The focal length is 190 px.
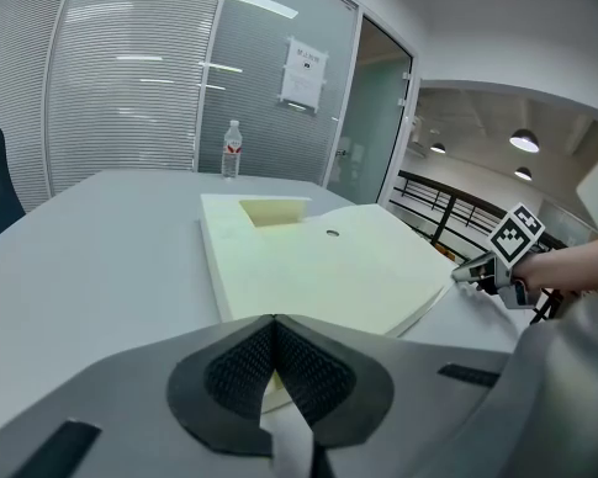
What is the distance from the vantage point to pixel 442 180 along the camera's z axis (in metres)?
3.433

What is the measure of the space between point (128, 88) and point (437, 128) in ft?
15.780

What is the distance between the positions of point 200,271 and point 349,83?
1.759 metres

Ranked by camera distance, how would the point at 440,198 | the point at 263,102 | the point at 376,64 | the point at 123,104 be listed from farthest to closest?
the point at 440,198 → the point at 376,64 → the point at 263,102 → the point at 123,104

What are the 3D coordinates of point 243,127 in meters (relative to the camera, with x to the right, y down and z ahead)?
(-0.356, -0.746, 1.072)

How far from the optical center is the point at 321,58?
103.0 cm

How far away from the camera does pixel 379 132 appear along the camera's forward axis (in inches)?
68.83

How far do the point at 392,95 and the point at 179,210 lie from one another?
2.326 meters

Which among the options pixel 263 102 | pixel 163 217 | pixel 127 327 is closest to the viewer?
pixel 127 327

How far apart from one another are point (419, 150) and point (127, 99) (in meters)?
4.875

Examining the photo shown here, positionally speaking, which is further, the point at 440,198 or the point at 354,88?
the point at 440,198

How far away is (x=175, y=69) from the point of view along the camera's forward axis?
673 millimetres

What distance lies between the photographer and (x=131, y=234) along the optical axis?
220 mm

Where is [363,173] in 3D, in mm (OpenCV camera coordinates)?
(715, -713, 1936)

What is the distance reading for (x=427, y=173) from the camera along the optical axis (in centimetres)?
364.1

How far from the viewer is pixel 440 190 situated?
1778 millimetres

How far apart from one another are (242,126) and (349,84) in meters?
0.978

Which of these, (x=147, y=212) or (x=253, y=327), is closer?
(x=253, y=327)

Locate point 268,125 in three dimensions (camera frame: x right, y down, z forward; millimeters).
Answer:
(-200, -795, 1142)

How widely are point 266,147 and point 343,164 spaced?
3.011ft

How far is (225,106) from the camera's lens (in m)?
0.941

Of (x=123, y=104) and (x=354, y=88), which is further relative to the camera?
(x=354, y=88)

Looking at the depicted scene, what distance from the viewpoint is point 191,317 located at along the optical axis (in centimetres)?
15.2
